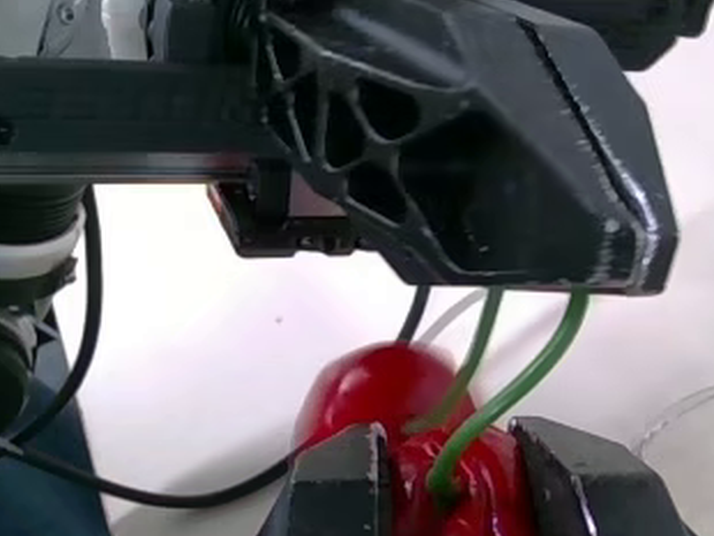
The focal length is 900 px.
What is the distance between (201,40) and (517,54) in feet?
0.223

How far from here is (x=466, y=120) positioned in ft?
0.276

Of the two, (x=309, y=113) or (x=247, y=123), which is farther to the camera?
(x=247, y=123)

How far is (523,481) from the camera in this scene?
3.38 inches

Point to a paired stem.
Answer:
[519, 392]

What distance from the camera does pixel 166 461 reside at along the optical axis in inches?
14.37

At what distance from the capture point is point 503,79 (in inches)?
3.26

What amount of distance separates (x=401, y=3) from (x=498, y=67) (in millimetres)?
24

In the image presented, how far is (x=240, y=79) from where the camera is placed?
136 mm

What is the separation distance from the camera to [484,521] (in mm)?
81

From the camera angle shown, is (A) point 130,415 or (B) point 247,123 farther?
(A) point 130,415

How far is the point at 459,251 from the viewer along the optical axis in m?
0.091

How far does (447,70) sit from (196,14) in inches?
2.55

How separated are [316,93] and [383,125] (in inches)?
0.63

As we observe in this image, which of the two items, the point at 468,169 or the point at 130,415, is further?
the point at 130,415

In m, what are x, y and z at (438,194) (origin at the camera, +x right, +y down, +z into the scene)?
(0.008, -0.007, 0.091)

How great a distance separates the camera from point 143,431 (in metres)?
0.384

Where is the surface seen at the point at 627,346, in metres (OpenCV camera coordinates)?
(0.089, 0.026, 0.297)
